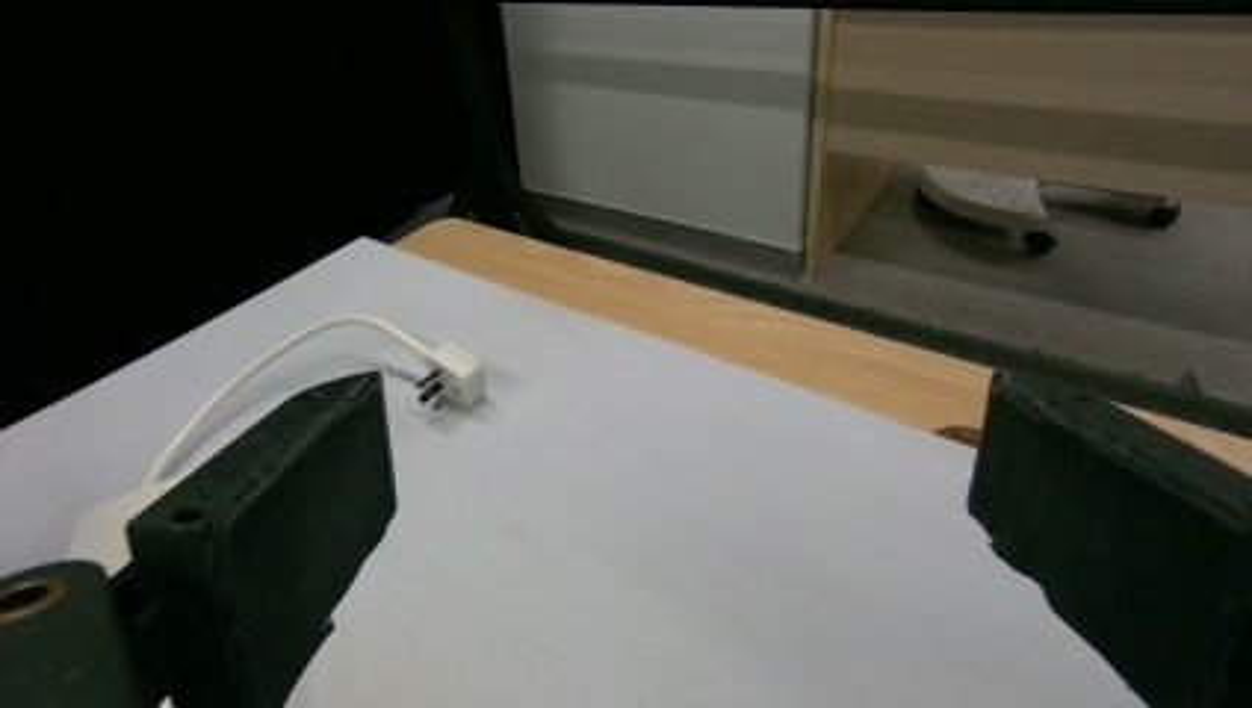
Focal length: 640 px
### How broad is the plug located at column 453, row 382? (in metres)
About 0.032m

